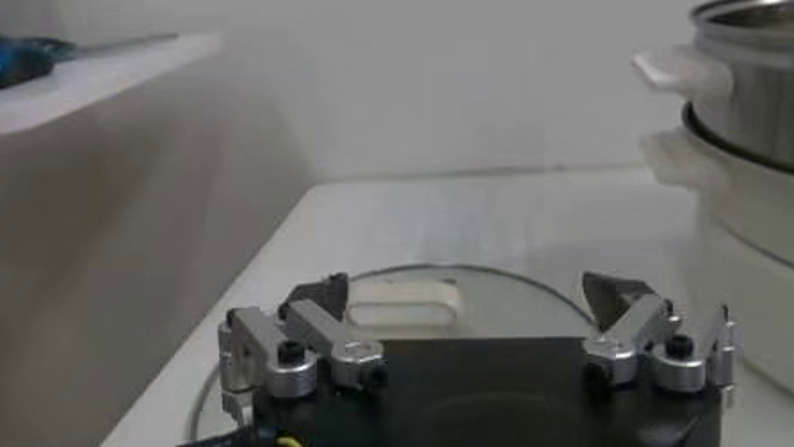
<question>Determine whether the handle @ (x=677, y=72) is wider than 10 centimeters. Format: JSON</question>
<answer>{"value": false}</answer>
